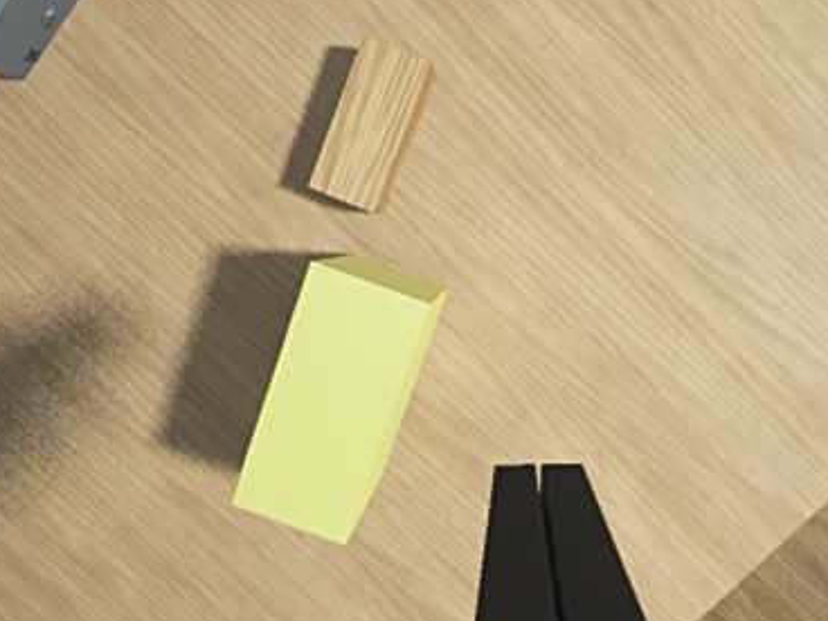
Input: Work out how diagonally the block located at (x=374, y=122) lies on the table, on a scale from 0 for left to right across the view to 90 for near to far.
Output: 68°.
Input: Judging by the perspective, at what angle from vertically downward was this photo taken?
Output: 8°.
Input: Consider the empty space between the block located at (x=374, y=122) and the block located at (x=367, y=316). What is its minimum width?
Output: 2cm.
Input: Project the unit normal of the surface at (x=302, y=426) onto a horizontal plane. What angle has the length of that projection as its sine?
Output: 0°.
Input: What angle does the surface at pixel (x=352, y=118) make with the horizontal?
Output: 0°.
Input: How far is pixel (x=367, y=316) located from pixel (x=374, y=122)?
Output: 10cm.
